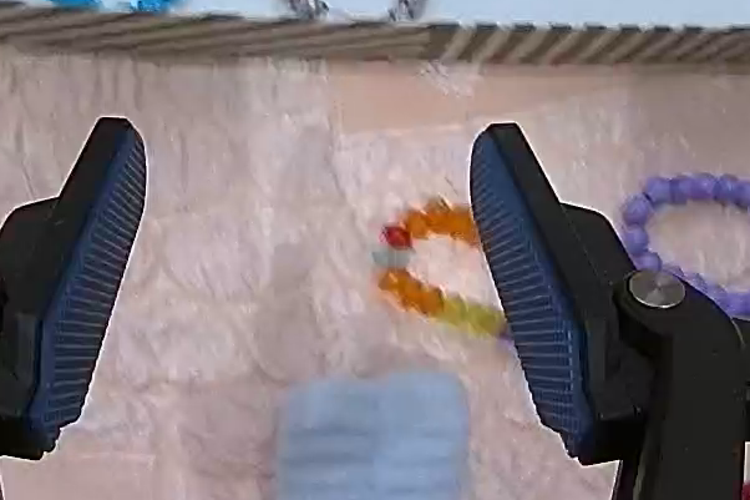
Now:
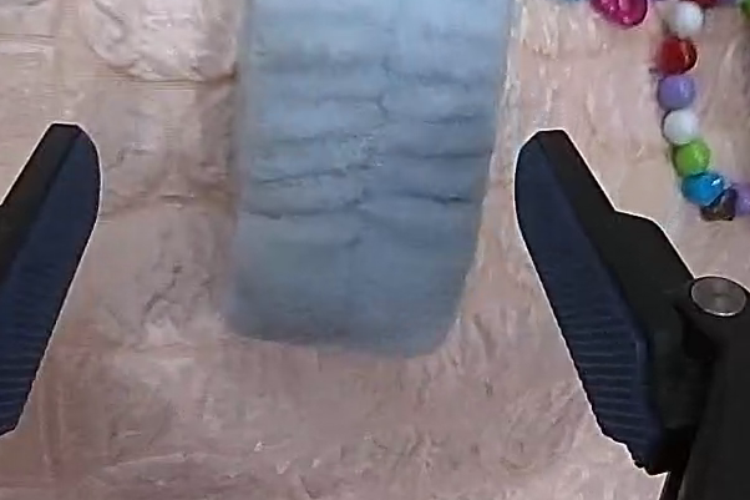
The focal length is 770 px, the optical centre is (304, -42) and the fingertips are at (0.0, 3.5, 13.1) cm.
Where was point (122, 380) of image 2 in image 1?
out of view
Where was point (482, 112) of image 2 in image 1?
out of view
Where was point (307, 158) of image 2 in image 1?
out of view
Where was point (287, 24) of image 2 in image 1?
[298, 463]
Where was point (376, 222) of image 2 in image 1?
out of view
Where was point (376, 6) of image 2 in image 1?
[359, 448]
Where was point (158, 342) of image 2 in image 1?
out of view
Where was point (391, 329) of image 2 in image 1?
out of view
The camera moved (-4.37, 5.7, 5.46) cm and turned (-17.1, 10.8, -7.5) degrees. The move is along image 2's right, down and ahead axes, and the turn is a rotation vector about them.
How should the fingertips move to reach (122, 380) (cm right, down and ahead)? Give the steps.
Same point in image 1: out of view, so can't triangulate
Depth ≈ 13.8 cm
Right of the camera ≈ -3.7 cm
Down from the camera ≈ 8.7 cm
From the fingertips = (right, down, depth) - fingertips = (-3.7, 8.7, 13.8) - (0.0, 3.5, 13.1) = (-3.7, 5.2, 0.7) cm
If I closed now, would that point be between the fingertips? no
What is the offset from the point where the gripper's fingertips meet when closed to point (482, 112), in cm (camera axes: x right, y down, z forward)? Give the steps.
Same point in image 1: out of view, so can't triangulate
Depth ≈ 13.3 cm
Right of the camera = (x - centre x) * depth / focal length = (482 - 304) * 13.3 / 770 = 3.1 cm
Down from the camera = (y - centre y) * depth / focal length = (112 - (-42)) * 13.3 / 770 = 2.7 cm
From the fingertips = (right, down, depth) - fingertips = (3.1, 2.7, 13.3) - (0.0, 3.5, 13.1) = (3.1, -0.8, 0.2) cm
If I closed now, would that point be between the fingertips? maybe
